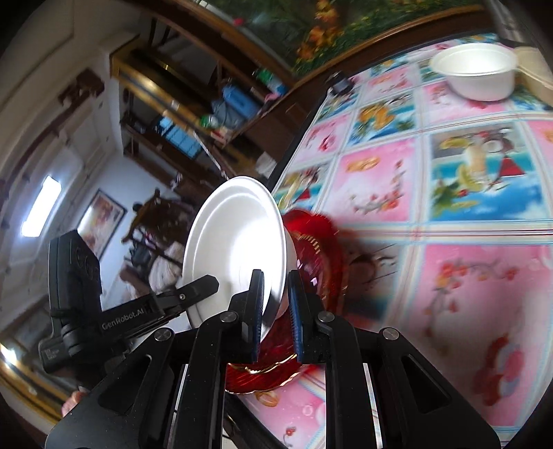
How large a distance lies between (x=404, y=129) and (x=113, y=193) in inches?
201.17

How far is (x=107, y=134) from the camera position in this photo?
3.021 meters

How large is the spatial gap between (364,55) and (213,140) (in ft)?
5.334

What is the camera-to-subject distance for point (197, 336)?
0.214ft

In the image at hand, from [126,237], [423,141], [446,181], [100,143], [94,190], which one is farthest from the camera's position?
[94,190]

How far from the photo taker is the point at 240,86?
1.440 metres

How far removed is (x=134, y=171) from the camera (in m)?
3.993

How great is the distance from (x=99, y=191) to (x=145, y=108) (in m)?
2.130

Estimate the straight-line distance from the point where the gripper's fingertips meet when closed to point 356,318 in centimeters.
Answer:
8.1

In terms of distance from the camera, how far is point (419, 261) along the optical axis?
0.457 feet

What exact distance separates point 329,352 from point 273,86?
158.3 cm

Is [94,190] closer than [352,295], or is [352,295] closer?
[352,295]

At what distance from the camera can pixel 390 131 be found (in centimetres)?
24.7

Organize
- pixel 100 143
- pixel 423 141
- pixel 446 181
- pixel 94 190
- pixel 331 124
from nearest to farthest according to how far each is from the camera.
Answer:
pixel 446 181
pixel 423 141
pixel 331 124
pixel 100 143
pixel 94 190

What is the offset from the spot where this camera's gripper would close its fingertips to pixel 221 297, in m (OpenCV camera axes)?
(-0.047, 0.027, 0.050)

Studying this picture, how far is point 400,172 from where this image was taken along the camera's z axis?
202 millimetres

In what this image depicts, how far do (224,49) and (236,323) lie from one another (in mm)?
1771

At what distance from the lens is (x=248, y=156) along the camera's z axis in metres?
2.114

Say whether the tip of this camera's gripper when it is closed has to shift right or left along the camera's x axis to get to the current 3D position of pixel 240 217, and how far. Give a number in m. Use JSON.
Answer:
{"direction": "left", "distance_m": 0.031}

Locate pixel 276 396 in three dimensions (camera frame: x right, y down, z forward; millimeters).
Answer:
(2, 158, 151)

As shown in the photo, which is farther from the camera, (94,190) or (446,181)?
(94,190)

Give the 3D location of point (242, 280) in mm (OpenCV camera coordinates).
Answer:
(-27, 48, 182)

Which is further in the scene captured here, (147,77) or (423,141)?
(147,77)

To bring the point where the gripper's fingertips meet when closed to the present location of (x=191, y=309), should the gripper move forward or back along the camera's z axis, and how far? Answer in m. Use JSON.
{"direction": "forward", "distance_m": 0.034}

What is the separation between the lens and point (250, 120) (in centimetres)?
156.5

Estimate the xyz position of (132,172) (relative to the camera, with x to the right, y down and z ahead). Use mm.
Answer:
(-3200, -1210, 3961)

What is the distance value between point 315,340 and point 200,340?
0.042m
